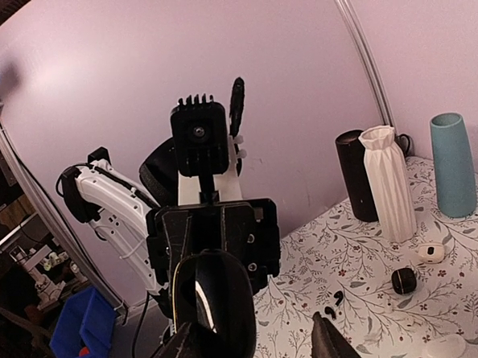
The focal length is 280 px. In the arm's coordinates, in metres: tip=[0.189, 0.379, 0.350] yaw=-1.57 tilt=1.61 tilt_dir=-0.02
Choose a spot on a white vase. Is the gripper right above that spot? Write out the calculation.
White vase: pixel (384, 160)
Where the gripper would land: (255, 332)
Offset right in the image ≈ 0.194 m
Offset up in the image ≈ 0.369 m
Image right, in the arm's axes = (cos(yaw), sin(yaw)) = (cos(-1.57), sin(-1.57)) = (0.001, -1.000)
Image up, in the arm's axes = (-sin(yaw), cos(yaw)) = (1.000, 0.001)
Move = offset right × image right + offset up × image up = 0.194 × (0.001, -1.000) + 0.369 × (1.000, 0.001) = (0.369, -0.194) m
New position = tip + move = (0.189, 0.379) + (0.369, -0.194) = (0.558, 0.185) m
Distance to move = √(0.369² + (-0.194)²) = 0.417 m
Lined up (within 0.02 m)? 0.417 ≥ 0.02, so no
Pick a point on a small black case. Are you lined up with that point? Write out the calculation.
Small black case: pixel (404, 279)
Where the gripper would land: (255, 332)
Offset right in the image ≈ 0.144 m
Offset up in the image ≈ 0.257 m
Image right, in the arm's axes = (cos(yaw), sin(yaw)) = (cos(-1.57), sin(-1.57)) = (0.001, -1.000)
Image up, in the arm's axes = (-sin(yaw), cos(yaw)) = (1.000, 0.001)
Move = offset right × image right + offset up × image up = 0.144 × (0.001, -1.000) + 0.257 × (1.000, 0.001) = (0.257, -0.144) m
New position = tip + move = (0.189, 0.379) + (0.257, -0.144) = (0.446, 0.235) m
Distance to move = √(0.257² + (-0.144)²) = 0.295 m
Lined up (within 0.02 m)? 0.295 ≥ 0.02, so no
